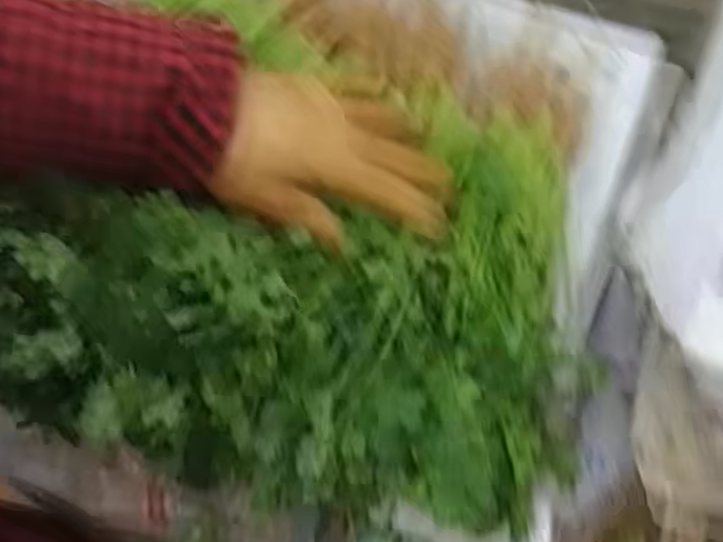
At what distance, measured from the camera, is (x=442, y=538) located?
0.476m

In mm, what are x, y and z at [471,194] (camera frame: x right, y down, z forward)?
(71, -49, 486)

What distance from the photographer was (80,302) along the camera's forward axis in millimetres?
413

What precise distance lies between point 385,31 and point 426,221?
18.6 cm

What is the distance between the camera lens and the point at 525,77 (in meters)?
0.577

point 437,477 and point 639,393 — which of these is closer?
point 437,477

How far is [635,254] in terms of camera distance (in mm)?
470

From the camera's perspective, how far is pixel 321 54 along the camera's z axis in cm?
51.9

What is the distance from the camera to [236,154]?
0.434m

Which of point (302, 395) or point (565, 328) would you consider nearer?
point (302, 395)

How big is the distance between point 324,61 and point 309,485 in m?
0.278

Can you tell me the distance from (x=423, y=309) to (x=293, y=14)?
8.83 inches

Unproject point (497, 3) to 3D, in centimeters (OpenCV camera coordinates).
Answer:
(11.8, -23.0, 64.7)

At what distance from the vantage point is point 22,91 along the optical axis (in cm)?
37.9

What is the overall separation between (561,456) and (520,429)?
55mm

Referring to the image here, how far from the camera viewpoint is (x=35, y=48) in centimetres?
37.4

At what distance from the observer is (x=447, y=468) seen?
0.402 meters

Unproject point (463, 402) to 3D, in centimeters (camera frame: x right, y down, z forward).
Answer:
(5.6, 7.2, 41.8)

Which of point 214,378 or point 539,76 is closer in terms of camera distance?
point 214,378

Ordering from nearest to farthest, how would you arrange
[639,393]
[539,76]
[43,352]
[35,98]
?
[35,98] < [43,352] < [639,393] < [539,76]

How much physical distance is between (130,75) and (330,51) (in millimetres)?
167

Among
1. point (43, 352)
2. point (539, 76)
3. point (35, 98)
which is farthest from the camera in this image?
point (539, 76)
